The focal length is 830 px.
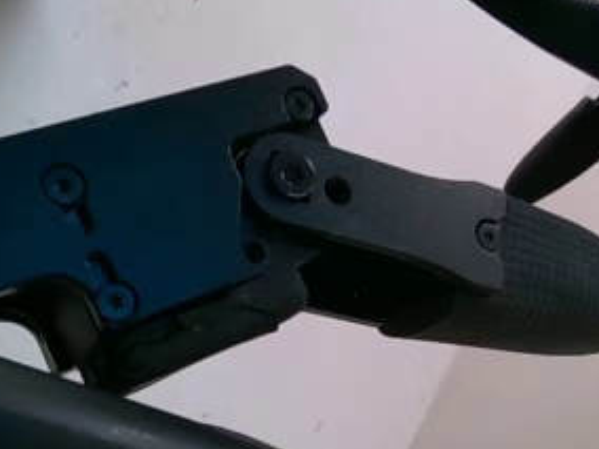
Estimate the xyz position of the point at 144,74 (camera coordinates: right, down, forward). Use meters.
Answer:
(-0.054, -0.052, 0.300)

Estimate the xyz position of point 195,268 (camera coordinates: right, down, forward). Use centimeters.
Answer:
(-1.1, 0.5, 8.7)

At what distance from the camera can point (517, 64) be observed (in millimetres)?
677

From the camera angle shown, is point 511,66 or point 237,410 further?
point 511,66

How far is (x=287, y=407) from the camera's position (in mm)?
491

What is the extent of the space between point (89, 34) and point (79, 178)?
202mm

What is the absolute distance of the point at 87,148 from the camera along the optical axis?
0.09 meters

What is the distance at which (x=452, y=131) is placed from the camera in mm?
586

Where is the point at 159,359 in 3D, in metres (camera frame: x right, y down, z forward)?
(-0.015, 0.014, 0.087)

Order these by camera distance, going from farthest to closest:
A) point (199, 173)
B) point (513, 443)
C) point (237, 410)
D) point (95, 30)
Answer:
point (513, 443), point (237, 410), point (95, 30), point (199, 173)

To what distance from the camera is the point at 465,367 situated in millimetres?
833

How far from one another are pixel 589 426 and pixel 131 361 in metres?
0.78

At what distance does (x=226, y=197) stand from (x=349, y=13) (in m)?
0.35

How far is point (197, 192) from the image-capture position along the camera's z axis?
0.09 m

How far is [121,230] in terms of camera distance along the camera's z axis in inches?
3.34

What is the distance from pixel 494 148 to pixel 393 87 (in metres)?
0.22

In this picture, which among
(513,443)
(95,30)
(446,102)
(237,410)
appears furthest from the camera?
(513,443)

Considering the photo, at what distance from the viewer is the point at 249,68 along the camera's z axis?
0.35 meters

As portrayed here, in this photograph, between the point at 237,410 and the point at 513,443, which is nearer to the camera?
the point at 237,410

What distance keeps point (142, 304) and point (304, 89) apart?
0.108ft

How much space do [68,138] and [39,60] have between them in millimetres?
186

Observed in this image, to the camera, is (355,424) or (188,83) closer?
(188,83)

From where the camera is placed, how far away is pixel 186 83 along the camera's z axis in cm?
32.1
